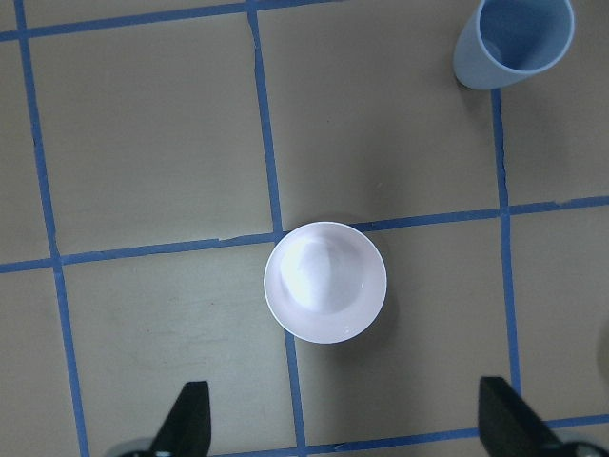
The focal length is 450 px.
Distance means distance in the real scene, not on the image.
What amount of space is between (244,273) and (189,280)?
2.29 inches

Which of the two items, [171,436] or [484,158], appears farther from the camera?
[484,158]

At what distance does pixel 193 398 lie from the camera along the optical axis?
128 mm

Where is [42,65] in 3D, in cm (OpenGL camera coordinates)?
(-27.2, 16.3, -44.6)

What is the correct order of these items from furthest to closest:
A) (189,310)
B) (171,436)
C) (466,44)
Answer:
(189,310) → (466,44) → (171,436)

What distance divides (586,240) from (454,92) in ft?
0.690

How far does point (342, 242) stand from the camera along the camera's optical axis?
453 mm

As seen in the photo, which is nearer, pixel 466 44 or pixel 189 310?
pixel 466 44

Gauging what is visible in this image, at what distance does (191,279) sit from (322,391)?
18.8cm

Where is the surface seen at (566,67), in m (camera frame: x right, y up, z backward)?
(0.255, 0.161, -0.445)

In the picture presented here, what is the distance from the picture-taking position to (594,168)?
45.9cm

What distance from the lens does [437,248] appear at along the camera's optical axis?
470 millimetres

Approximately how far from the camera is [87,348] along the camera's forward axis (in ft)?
1.583

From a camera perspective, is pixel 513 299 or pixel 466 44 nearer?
pixel 466 44

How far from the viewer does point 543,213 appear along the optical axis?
465 mm

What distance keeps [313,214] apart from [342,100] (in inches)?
4.72

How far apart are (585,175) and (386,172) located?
0.676 ft

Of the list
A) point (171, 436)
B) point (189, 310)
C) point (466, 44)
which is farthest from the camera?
point (189, 310)

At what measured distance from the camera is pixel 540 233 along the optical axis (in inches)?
18.44

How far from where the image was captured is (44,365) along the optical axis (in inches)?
19.12

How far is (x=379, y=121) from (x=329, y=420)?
1.075 feet

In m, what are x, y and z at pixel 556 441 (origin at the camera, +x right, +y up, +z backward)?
(0.056, -0.050, -0.103)

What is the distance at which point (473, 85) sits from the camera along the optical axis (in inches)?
16.92
